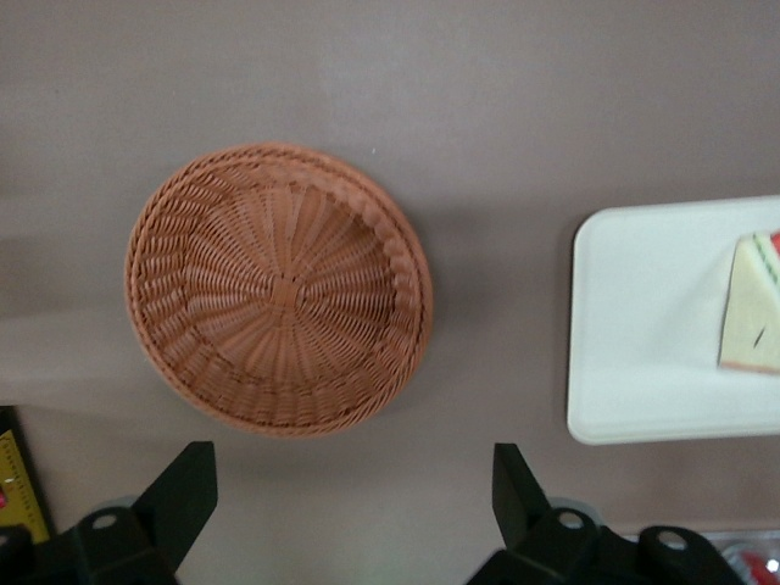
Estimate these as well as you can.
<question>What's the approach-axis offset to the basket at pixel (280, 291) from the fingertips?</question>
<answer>13.0 in</answer>
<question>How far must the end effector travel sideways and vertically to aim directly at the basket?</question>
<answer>left 4.0 in, up 0.2 in</answer>
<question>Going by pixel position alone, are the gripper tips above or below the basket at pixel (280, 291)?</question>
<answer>below</answer>
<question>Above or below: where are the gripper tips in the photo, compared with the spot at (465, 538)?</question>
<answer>above</answer>
